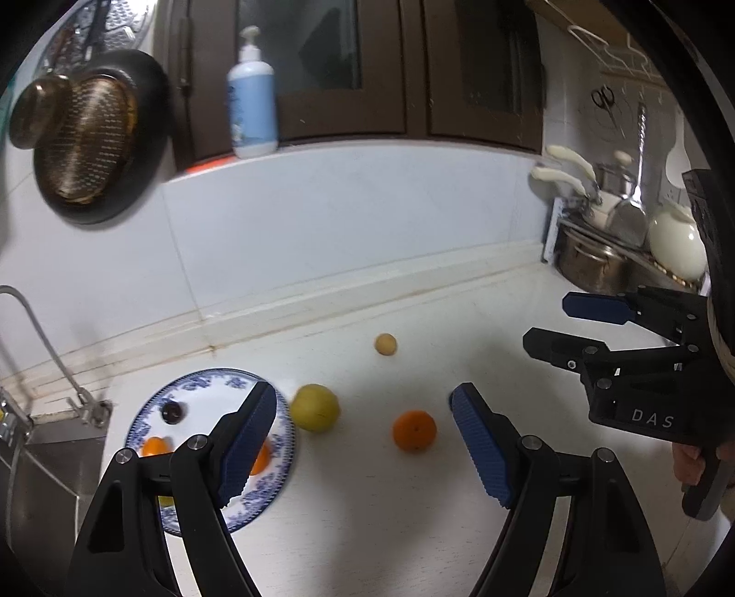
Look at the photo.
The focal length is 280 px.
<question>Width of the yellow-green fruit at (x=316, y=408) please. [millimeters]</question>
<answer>47 mm</answer>
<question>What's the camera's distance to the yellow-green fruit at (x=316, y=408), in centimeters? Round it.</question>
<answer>25 cm</answer>
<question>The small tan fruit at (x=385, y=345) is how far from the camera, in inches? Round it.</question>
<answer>14 in</answer>
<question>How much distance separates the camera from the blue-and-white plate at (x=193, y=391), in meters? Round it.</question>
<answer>0.30 m</answer>
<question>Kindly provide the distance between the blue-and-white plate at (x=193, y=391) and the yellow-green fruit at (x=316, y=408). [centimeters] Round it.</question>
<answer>18 cm</answer>
